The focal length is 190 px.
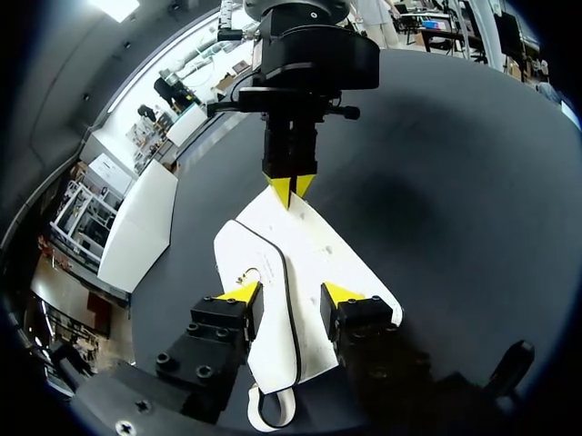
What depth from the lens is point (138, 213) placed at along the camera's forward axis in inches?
15.21

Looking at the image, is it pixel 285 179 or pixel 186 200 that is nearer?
pixel 285 179

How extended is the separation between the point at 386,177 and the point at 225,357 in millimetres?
246

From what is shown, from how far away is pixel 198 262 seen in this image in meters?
0.326

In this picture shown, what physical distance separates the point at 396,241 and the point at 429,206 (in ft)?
0.191

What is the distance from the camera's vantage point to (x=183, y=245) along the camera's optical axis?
391mm

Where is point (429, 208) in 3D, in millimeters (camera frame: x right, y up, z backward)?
(153, 9, -173)

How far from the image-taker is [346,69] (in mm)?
86

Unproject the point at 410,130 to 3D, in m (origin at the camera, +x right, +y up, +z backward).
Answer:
(0.190, 0.136, -0.239)

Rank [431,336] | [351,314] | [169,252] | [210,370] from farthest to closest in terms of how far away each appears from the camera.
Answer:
[169,252]
[431,336]
[351,314]
[210,370]

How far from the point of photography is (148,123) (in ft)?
11.090

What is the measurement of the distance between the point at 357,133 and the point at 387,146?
67 millimetres

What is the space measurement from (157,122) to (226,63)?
216.3cm

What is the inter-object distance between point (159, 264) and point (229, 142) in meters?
0.444

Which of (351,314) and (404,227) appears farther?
(404,227)

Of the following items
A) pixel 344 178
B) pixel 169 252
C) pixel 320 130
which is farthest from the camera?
pixel 169 252

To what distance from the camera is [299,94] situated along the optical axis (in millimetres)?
126

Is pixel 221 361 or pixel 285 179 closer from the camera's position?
pixel 221 361

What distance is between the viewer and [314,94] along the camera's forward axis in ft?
0.438

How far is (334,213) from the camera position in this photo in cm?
23.7

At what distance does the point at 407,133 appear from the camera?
240mm

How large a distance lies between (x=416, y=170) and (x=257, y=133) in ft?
1.404

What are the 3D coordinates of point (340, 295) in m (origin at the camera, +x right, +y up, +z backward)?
(0.027, -0.043, -0.097)
